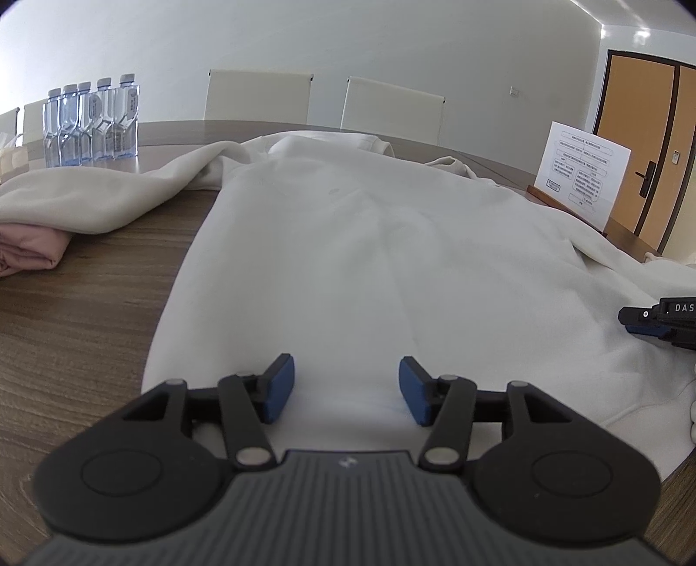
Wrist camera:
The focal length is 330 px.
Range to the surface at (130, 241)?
Close to 22.7 cm.

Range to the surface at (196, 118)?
Close to 193.5 cm.

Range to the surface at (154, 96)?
Close to 176.6 cm.

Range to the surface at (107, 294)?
Close to 17.0 cm.

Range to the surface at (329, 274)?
Close to 22.7 cm.

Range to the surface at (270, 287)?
Close to 19.8 cm.

